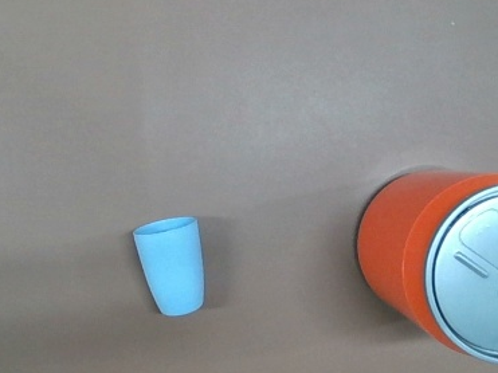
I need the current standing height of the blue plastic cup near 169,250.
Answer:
~2.3 in
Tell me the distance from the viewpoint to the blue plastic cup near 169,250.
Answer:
~23.8 in
